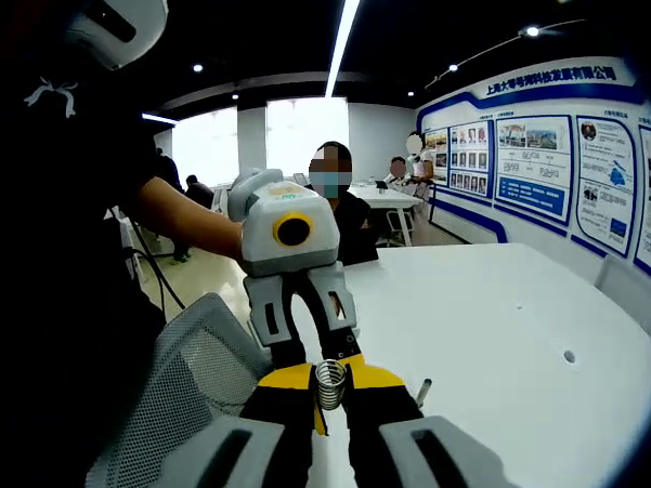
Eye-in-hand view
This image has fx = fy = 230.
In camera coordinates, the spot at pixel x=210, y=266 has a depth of 2.658 m.
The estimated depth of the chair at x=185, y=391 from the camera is 0.197 m.
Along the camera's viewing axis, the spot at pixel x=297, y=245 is 0.165 m out.
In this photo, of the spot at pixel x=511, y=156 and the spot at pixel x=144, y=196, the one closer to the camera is the spot at pixel x=144, y=196.
